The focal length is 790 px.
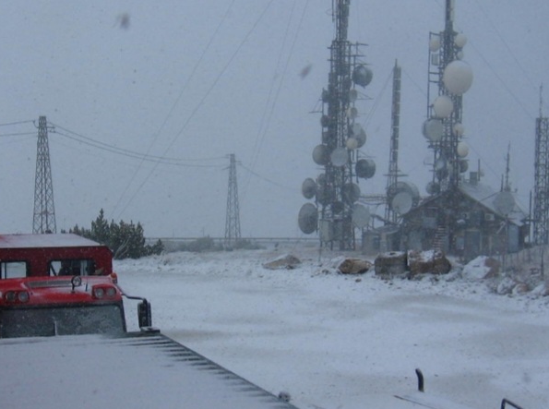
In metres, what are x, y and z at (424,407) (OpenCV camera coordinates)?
(1.11, 1.50, 5.90)

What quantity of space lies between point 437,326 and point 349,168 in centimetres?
1393

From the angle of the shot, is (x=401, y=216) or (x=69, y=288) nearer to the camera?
(x=69, y=288)

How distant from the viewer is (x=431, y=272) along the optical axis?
77.0ft

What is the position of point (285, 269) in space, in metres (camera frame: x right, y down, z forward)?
(0.35, 2.08, 25.51)

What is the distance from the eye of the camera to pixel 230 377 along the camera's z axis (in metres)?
5.49

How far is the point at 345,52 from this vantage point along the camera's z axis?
99.0 ft

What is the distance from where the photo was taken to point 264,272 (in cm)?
2503

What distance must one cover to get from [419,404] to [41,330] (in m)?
4.02

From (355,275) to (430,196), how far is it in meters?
10.1

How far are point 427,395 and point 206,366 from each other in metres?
1.87

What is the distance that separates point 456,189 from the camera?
31.3 m

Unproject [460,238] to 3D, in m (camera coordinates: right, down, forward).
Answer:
(7.46, 1.36, 32.04)

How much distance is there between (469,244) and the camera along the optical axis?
3192cm

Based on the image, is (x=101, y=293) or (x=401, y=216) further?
(x=401, y=216)

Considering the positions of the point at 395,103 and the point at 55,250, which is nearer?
the point at 55,250

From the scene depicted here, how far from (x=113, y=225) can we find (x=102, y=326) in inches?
860

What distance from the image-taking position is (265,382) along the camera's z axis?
12325 millimetres

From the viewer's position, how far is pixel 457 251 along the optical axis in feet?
105

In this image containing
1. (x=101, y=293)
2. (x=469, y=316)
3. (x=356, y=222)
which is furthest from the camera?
(x=356, y=222)

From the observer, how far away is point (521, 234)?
1349 inches

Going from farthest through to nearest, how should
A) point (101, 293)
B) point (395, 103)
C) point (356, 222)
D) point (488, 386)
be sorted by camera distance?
point (395, 103)
point (356, 222)
point (488, 386)
point (101, 293)

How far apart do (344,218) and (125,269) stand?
914 centimetres
